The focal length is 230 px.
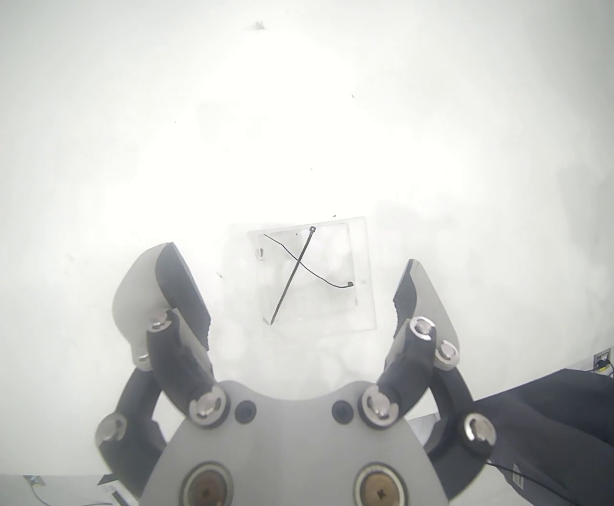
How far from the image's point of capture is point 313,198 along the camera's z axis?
19.08 inches

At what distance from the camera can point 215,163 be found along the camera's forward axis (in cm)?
48.6

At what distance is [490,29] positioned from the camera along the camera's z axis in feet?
1.638

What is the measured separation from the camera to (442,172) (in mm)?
490

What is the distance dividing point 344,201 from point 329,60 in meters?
0.326

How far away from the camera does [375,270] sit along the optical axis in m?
0.481

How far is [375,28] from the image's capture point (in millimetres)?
499

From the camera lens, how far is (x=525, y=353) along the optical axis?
19.29 inches

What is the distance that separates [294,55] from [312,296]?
1.756ft

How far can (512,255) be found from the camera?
0.489 meters

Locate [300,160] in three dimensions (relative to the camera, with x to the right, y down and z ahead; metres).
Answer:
(0.004, -0.197, 0.488)

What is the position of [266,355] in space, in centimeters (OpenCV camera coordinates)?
(-6.6, 21.3, 47.4)

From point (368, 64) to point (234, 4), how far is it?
1.147 ft

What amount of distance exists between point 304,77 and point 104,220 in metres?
0.540

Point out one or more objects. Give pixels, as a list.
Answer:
- clear plate [336, 311]
- straight black tie [285, 293]
- thinner curved tie [318, 277]
